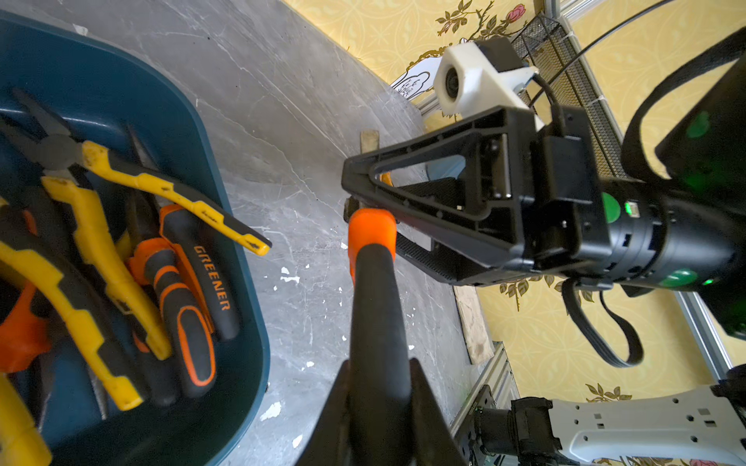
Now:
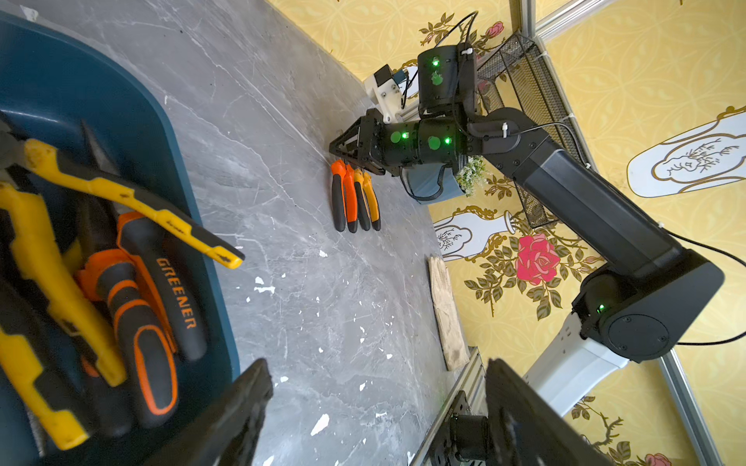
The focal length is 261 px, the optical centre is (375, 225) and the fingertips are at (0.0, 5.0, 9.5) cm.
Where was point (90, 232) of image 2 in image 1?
[137, 223]
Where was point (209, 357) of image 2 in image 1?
[241, 338]
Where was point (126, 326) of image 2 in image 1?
[169, 306]
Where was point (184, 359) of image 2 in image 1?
[220, 338]
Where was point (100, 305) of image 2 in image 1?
[147, 288]
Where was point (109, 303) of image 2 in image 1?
[155, 285]
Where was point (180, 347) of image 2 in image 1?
[216, 327]
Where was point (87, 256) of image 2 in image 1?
[135, 244]
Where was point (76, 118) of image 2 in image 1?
[122, 122]
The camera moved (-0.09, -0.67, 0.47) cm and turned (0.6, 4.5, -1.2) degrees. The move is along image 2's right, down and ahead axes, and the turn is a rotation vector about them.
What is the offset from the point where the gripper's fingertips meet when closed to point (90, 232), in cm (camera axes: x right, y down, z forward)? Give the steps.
Match in image 1: (137, 223)
Lens distortion: small
With the camera's turn undone = (137, 223) rotated by (-0.6, -4.5, 1.2) degrees = (97, 220)
Shift in y = 220 − 232 = -12 px
Pixels from centre = 220 − 225 = -5 px
Depth = (focal length × move down − pixels from centre × move ahead) / shift = (261 × (-0.67) − (-5) × 0.47) / (-12) = (-174.87 − (-2.35)) / (-12) = -172.52 / (-12) = 14.4 cm
Right of the camera = (x − centre x) × depth / focal length = (90 − 375) × 14.4 / 261 = -15.7 cm
Down from the camera = (y − centre y) × depth / focal length = (232 − 225) × 14.4 / 261 = 0.4 cm
Offset = (right, down, depth) − fingertips = (-15.7, 0.4, 14.4) − (0.0, 5.0, 9.5) = (-15.7, -4.6, 4.9) cm
Between the fingers? no
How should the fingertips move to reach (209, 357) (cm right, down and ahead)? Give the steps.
Match in image 1: (241, 338)
Lens distortion: small, but non-square pixels can throw off triangulation
Depth by eye ≈ 16.9 cm
Right of the camera ≈ -10.8 cm
Down from the camera ≈ 8.0 cm
Offset = (right, down, depth) − fingertips = (-10.8, 8.0, 16.9) − (0.0, 5.0, 9.5) = (-10.8, 3.0, 7.4) cm
Between the fingers? no
